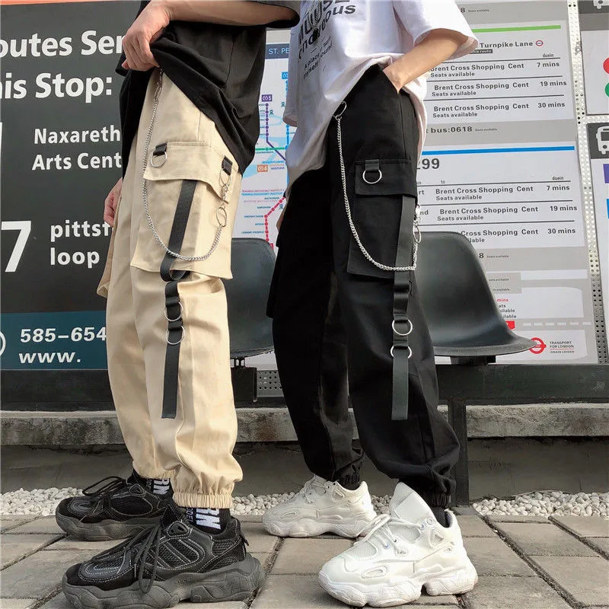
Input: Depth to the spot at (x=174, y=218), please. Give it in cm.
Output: Estimated at 135.3 centimetres.
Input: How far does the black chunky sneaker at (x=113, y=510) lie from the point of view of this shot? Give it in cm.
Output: Estimated at 165.8 centimetres.
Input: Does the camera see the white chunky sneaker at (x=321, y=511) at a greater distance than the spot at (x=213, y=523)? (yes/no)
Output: Yes.
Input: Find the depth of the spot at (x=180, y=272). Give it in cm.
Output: It's about 134.5 centimetres away.
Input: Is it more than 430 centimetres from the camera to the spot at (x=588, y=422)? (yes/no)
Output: No.
